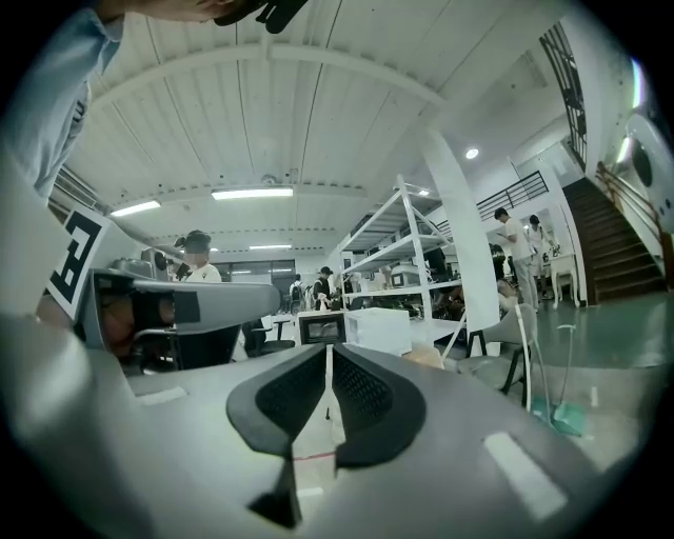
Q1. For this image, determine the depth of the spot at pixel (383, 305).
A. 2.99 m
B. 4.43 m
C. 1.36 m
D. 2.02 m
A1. D.

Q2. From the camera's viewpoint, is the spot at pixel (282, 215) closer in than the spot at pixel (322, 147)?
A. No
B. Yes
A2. A.

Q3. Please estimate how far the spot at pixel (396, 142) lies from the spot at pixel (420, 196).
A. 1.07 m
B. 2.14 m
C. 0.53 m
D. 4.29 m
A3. A.

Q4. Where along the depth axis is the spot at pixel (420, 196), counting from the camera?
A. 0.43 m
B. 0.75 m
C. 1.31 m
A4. C.

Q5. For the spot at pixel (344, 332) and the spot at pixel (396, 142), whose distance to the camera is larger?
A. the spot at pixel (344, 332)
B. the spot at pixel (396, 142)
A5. B.

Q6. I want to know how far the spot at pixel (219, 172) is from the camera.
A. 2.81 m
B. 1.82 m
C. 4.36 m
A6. B.

